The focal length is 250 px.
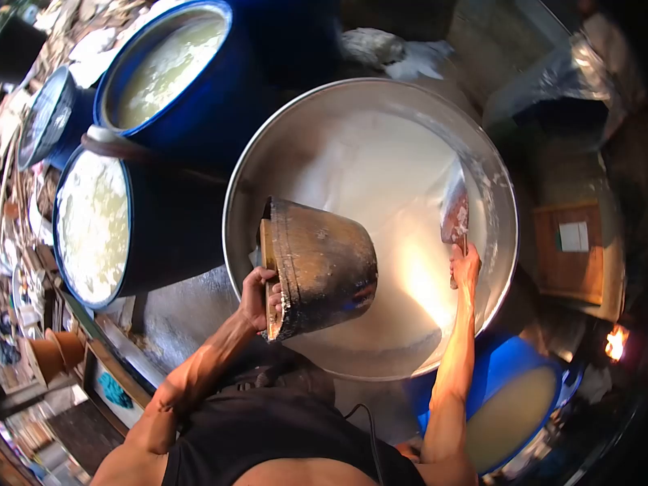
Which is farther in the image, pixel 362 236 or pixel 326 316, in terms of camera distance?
pixel 362 236

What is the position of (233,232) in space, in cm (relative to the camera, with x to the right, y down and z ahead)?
(-23.3, -2.8, 60.9)

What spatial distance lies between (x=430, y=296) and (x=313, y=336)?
395 millimetres

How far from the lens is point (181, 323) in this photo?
140.8 cm

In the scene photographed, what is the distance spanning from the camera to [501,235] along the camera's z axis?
2.031ft

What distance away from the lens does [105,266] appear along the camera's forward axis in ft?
1.65

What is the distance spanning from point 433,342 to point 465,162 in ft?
1.92

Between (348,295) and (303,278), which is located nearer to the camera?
(303,278)

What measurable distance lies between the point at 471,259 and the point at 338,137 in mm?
516

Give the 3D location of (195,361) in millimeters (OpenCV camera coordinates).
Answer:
(-220, 210, 354)

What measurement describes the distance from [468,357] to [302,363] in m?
0.36

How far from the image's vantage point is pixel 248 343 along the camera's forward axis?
429 mm

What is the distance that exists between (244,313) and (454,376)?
1.434 feet

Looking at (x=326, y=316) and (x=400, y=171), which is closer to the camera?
(x=326, y=316)

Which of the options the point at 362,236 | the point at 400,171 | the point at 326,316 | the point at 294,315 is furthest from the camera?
the point at 400,171

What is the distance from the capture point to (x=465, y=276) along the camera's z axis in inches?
20.79

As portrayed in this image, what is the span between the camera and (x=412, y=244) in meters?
0.74

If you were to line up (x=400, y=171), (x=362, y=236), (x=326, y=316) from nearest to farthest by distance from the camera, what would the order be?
(x=326, y=316) → (x=362, y=236) → (x=400, y=171)

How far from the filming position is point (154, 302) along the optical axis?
1.41 metres

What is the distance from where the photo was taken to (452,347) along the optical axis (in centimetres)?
45.2

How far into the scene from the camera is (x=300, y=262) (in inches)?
16.02

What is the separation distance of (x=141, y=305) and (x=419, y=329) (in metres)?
1.76

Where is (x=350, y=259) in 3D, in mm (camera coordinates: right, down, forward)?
(48, 30, 449)
